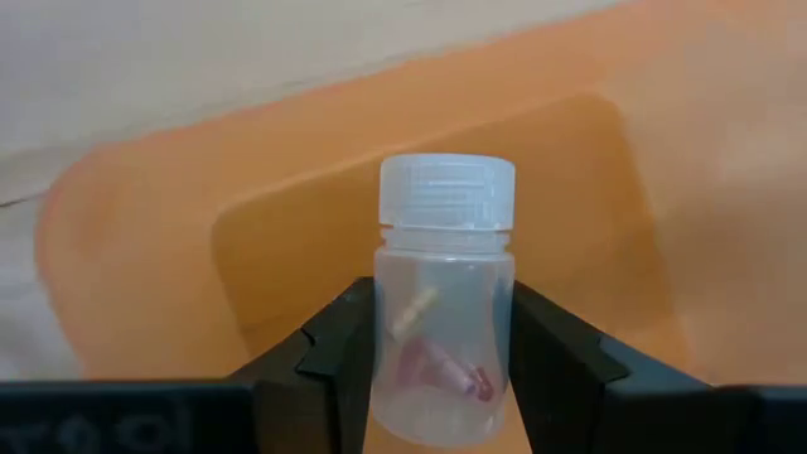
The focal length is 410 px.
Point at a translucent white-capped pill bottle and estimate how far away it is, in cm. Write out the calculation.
Location: (444, 320)
Edges: (376, 298), (511, 302)
Span in pixels = sqrt((511 - 376)^2 + (302 - 298)^2) = 135 px
Physical span ≈ 3.1 cm
Depth = focal length * physical span / span in pixels = 410 * 3.1 / 135 = 9.4 cm
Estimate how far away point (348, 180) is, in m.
0.144
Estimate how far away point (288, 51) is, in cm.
13.8
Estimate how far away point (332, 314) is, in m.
0.083
